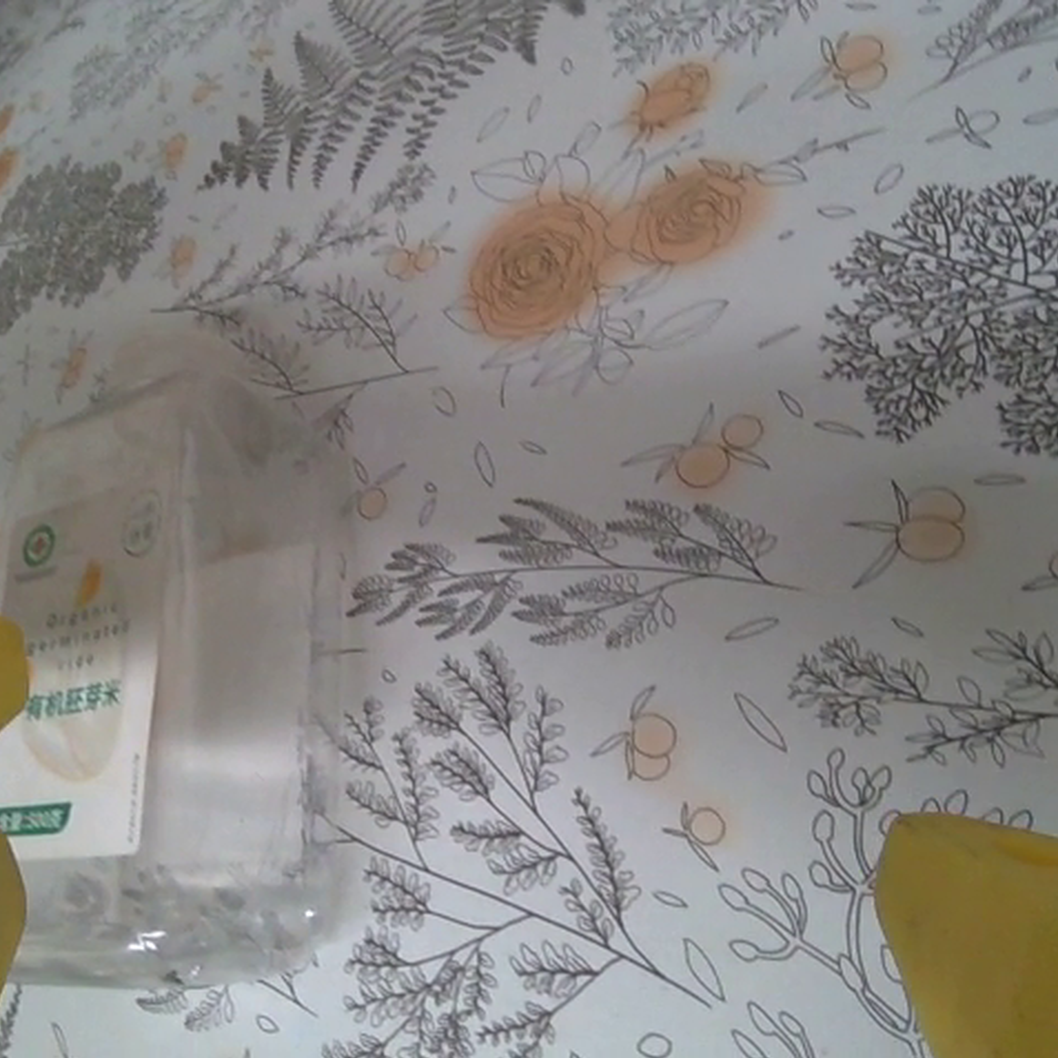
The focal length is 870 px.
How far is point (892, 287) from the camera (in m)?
0.182
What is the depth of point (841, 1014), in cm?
14.8
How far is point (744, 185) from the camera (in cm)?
20.8
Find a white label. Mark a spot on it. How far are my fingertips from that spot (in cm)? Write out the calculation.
Where the fingertips would meet: pixel (450, 861), depth: about 9.3 cm
White label: pixel (60, 777), depth: about 19.1 cm
Forward = object depth - fingertip depth = 19.1 - 9.3 = 9.8 cm
Right of the fingertips: about -8.5 cm
Down from the fingertips: about 1.9 cm
Total distance = sqrt(forward^2 + right^2 + down^2) = sqrt(9.8^2 + (-8.5)^2 + 1.9^2) = 13.1 cm
